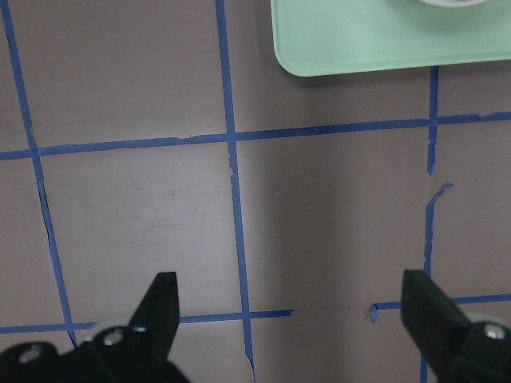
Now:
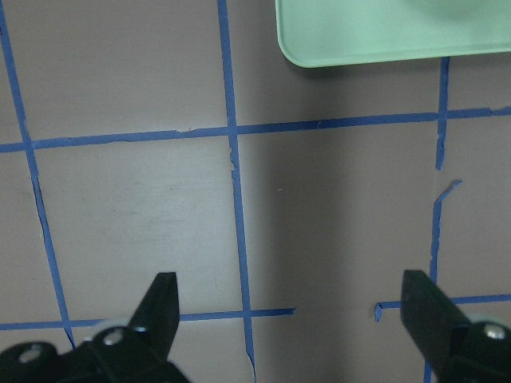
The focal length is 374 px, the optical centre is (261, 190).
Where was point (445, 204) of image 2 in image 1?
[437, 207]
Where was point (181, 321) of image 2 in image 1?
[181, 324]
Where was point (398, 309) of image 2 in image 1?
[394, 309]
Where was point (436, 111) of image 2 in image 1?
[427, 117]
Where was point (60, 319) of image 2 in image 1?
[63, 322]
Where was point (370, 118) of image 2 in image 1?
[363, 124]
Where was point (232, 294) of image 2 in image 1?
[232, 296]
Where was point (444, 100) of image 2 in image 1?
[434, 106]
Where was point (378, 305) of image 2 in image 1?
[373, 306]
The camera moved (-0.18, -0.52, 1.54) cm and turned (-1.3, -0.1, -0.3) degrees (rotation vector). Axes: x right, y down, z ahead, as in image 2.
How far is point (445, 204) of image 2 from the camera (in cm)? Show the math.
Match in image 1: (437, 207)
Lens distortion: small
With the camera's turn undone = (437, 207) rotated by (1.3, 0.1, 0.3) degrees = (438, 199)
Parallax in x = 438 − 445 = -7 px, too small to triangulate
Depth by eye ≈ 45.2 cm
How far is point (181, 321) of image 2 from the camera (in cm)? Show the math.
Match in image 1: (181, 324)
Lens distortion: small
With the camera's turn undone = (181, 324) rotated by (1.3, 0.1, 0.3) degrees = (182, 314)
Parallax in y = 314 − 321 = -7 px, too small to triangulate
Depth by eye ≈ 49.3 cm
